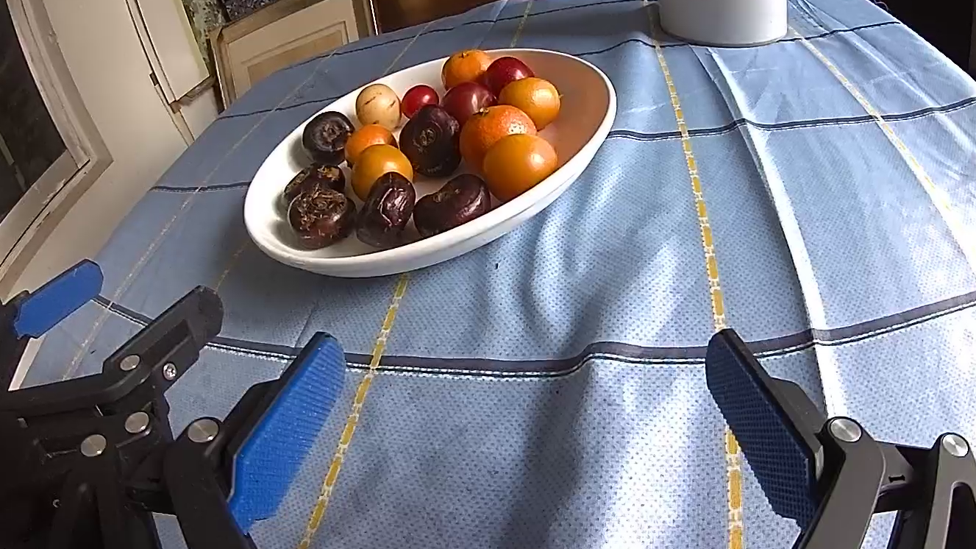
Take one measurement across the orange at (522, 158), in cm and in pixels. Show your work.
Physical span ≈ 3.6 cm
Opposite edges: (487, 182), (547, 142)
Apparent span = √((547 - 487)² + (182 - 142)²) = 72 px
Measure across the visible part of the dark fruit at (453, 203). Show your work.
Physical span ≈ 4.1 cm
Opposite edges: (415, 224), (486, 186)
Apparent span = √((486 - 415)² + (224 - 186)²) = 81 px
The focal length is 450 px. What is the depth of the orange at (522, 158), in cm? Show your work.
Distance = focal length · physical span / apparent span = 450 · 3.6 / 72 = 22.5 cm
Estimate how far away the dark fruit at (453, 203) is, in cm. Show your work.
Distance = focal length · physical span / apparent span = 450 · 4.1 / 81 = 22.8 cm
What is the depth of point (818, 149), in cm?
24.1
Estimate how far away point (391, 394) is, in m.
0.178
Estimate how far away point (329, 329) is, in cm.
21.5
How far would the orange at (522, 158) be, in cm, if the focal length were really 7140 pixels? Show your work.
Distance = focal length · physical span / apparent span = 7140 · 3.6 / 72 = 357.0 cm
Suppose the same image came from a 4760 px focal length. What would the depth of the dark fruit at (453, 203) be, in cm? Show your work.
Distance = focal length · physical span / apparent span = 4760 · 4.1 / 81 = 240.9 cm
